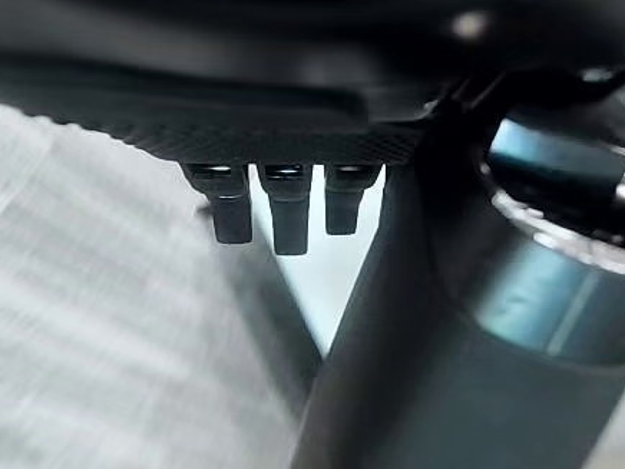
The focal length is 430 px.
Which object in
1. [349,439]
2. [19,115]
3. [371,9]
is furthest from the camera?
[19,115]

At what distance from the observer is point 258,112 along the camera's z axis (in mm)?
64

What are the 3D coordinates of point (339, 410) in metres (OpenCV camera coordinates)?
(0.005, 0.029, 0.074)

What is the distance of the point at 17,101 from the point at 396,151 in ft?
0.187

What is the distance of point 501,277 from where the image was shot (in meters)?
0.051

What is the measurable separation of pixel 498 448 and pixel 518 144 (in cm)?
4.0

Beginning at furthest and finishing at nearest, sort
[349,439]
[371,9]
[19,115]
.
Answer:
[19,115], [349,439], [371,9]

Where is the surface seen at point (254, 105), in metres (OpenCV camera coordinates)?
(-0.008, -0.018, 0.061)

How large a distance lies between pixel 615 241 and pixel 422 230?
1.06 inches

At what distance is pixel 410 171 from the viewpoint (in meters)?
0.067

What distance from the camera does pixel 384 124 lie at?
7.0 centimetres

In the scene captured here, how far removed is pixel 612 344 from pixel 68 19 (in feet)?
0.239

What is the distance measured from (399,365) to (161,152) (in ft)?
0.196

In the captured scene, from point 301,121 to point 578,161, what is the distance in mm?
40

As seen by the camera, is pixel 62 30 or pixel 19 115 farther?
pixel 19 115

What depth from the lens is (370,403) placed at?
67 millimetres

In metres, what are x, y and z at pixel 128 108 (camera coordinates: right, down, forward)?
(-0.026, -0.018, 0.063)

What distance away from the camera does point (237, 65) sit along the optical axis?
0.055 metres

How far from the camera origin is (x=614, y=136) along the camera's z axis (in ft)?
0.187

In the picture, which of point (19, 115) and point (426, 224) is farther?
point (19, 115)

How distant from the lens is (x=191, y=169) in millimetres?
112

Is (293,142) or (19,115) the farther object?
(19,115)

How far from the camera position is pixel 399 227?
2.57 inches
